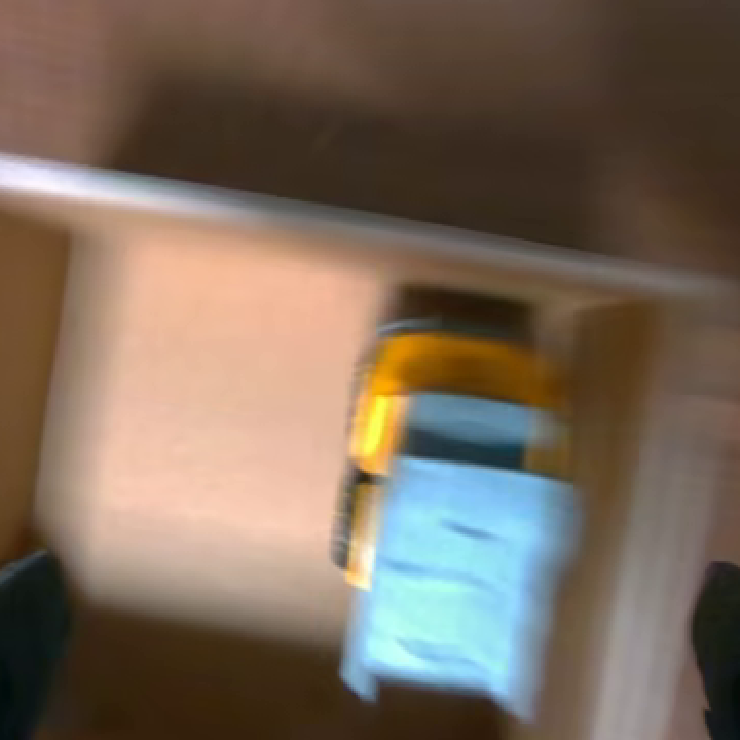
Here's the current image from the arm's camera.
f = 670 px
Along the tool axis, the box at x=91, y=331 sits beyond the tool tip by 15.9 centimeters.
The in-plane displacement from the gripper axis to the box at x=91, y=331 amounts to 10.5 centimeters to the left and 2.0 centimeters down.
